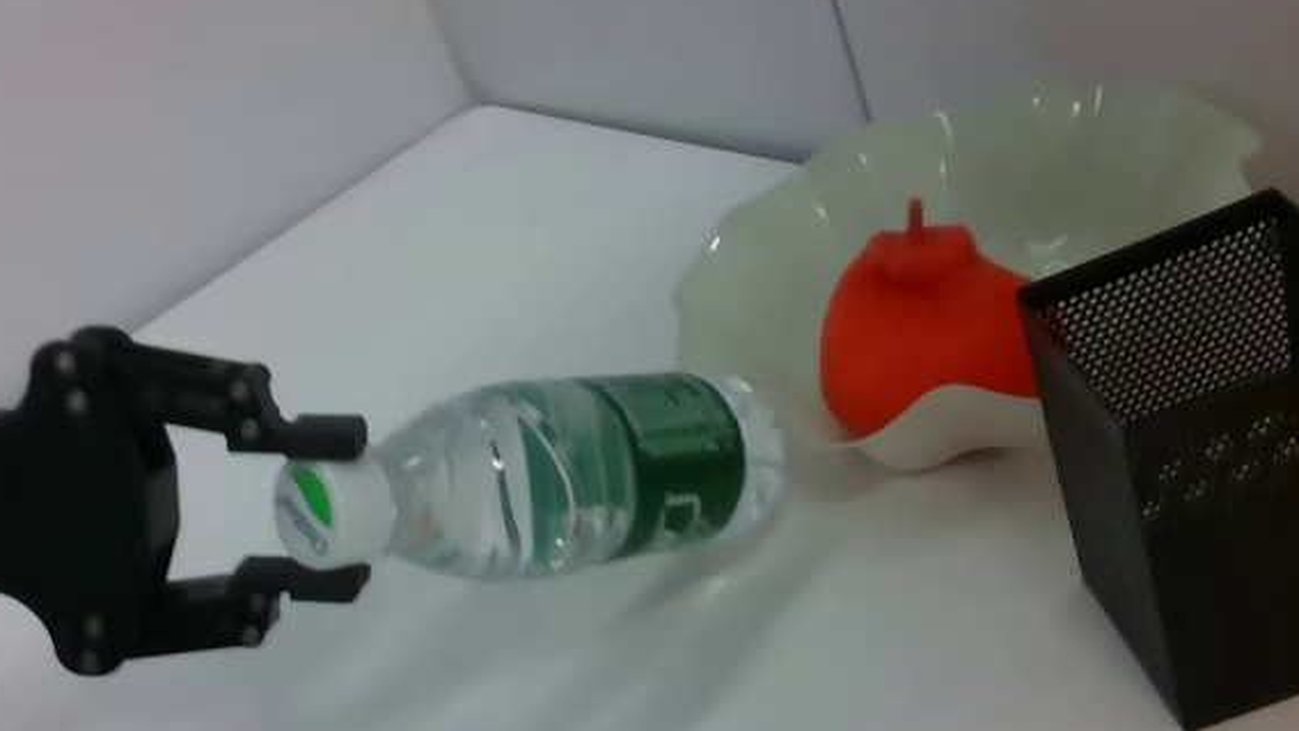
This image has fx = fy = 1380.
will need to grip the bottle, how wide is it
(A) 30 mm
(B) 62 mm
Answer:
(B) 62 mm
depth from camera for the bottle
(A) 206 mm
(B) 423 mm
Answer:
(B) 423 mm
